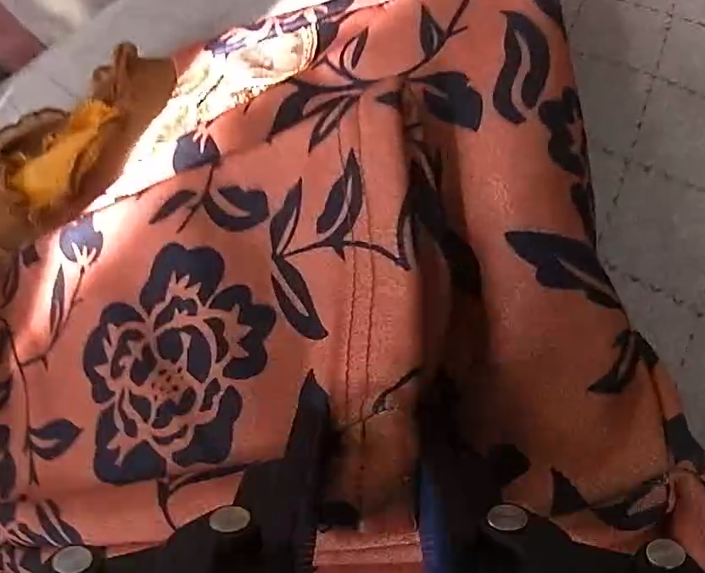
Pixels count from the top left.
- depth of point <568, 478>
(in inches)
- About 3.7in
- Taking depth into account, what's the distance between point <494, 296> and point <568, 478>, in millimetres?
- About 43mm
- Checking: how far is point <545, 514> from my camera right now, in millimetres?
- About 92mm
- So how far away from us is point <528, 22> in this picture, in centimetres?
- About 13.2cm
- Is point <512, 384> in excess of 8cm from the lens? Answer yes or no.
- Yes
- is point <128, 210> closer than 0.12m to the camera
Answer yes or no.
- No
